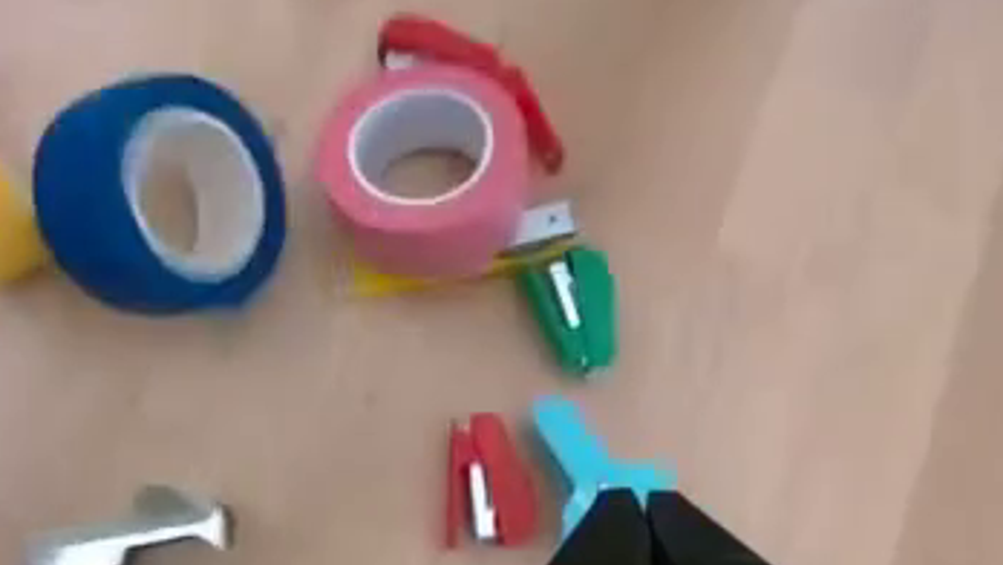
**Considering the gripper fingers open to 30 mm, is the pink tape located at (x=430, y=105) narrow enough to fit between them?
(A) Yes (B) No**
B

**Is the blue tape located at (x=148, y=278) too wide relative to a 48 mm gripper opening?
(A) No (B) Yes**
B

**In the picture, would the blue tape located at (x=148, y=278) be moved right or left to get to the pink tape located at (x=430, y=105)?
(A) left (B) right**
B

**Which direction in the image, down or up, should the pink tape located at (x=430, y=105) be moved toward the blue tape located at (x=148, y=278)?
(A) up (B) down**
B

